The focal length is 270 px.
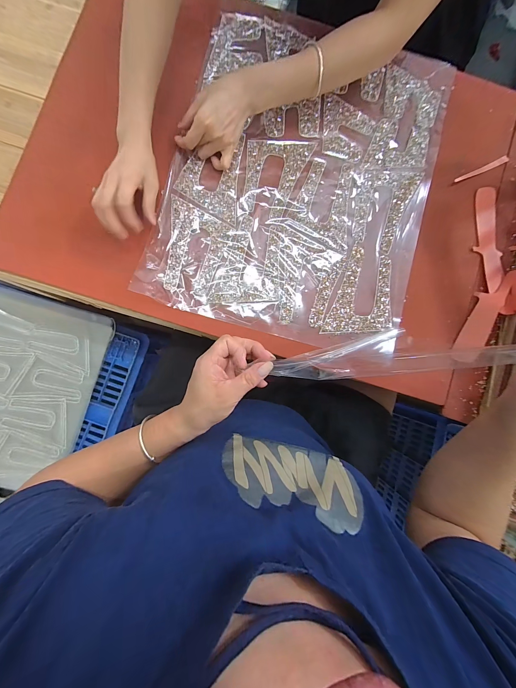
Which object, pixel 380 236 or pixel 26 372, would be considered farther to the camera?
pixel 26 372

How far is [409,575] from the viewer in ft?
0.722

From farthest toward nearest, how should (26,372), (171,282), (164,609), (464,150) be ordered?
(26,372) → (464,150) → (171,282) → (164,609)

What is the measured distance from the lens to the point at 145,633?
14.4 centimetres

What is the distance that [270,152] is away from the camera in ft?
1.480

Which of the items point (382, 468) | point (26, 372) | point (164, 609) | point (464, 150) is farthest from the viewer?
point (382, 468)

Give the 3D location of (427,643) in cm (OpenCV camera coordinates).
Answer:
(11.3, 19.9, 18.1)

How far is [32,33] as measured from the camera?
0.448 meters

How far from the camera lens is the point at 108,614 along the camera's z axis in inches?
5.88

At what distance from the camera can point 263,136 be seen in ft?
1.488

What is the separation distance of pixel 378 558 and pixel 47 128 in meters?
0.726

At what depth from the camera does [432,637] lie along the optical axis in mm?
185

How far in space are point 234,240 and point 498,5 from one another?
7.166ft

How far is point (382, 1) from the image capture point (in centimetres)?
37.2

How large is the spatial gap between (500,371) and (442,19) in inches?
28.73

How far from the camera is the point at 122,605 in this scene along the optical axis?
6.03 inches

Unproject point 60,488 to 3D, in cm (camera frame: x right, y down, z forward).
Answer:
(-19.8, 14.4, 26.8)

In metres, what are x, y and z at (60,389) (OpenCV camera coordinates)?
(-0.502, 0.115, 0.677)

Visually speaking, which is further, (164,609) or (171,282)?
(171,282)

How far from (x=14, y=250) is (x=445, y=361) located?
0.723 meters

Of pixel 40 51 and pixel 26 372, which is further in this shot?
pixel 26 372

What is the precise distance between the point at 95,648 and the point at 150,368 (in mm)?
642

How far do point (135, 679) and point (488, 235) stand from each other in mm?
677
